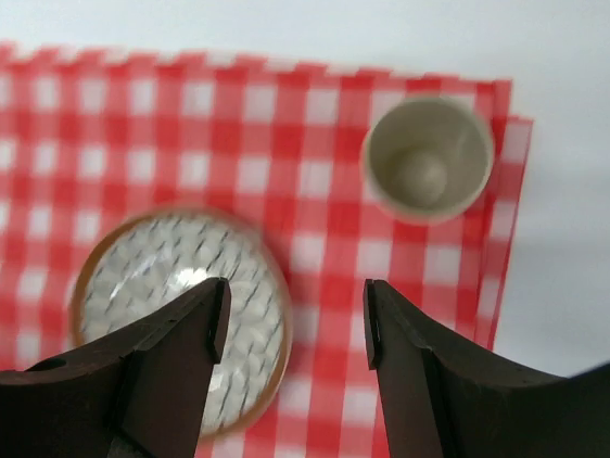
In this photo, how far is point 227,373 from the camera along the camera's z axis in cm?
37.9

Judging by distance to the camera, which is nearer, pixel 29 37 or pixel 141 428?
pixel 141 428

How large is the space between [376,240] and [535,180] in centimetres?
13.8

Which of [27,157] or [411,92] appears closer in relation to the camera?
[411,92]

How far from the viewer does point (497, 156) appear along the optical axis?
34.8 centimetres

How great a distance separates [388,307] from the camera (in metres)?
0.115

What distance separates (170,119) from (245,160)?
0.268 feet

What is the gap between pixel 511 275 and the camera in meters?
0.345

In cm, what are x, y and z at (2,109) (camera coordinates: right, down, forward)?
(-31.3, -12.4, 44.2)

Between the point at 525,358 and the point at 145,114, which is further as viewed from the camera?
the point at 145,114

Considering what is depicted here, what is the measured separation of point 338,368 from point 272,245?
4.74 inches

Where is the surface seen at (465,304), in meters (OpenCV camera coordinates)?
(0.132, 0.062, 0.347)

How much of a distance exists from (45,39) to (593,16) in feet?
1.669

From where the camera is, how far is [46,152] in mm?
428

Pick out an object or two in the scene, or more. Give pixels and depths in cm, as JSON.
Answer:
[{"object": "beige cup", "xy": [428, 172], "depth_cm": 35.7}]

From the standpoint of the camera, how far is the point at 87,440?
0.204 feet

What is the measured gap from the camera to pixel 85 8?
43.0 cm

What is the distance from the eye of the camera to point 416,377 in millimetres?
83
